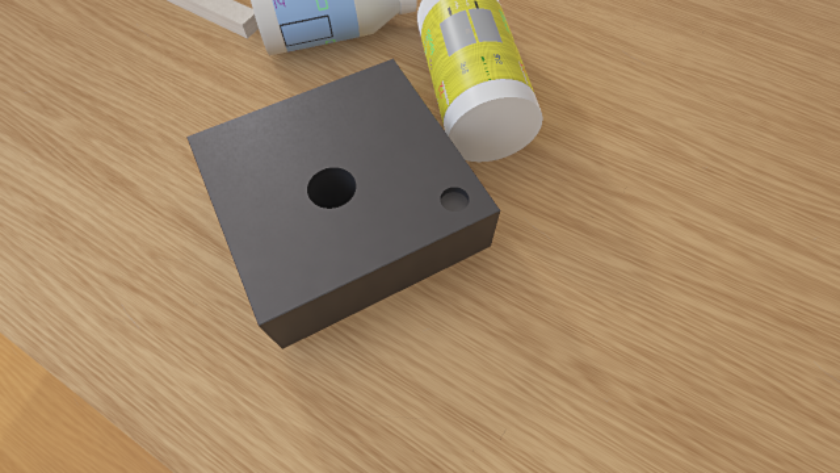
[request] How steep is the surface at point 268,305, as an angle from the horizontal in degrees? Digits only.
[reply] 0
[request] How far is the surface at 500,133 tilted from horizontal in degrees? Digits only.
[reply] 90
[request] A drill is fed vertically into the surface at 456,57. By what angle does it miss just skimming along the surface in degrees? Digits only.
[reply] 54
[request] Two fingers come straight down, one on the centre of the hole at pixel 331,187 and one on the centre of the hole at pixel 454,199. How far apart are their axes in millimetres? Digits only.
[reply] 72
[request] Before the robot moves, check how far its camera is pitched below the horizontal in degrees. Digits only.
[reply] 62
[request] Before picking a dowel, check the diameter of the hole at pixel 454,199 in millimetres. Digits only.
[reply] 17
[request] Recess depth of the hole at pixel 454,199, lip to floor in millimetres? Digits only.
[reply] 5
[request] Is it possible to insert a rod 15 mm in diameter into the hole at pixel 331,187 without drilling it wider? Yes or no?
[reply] Yes
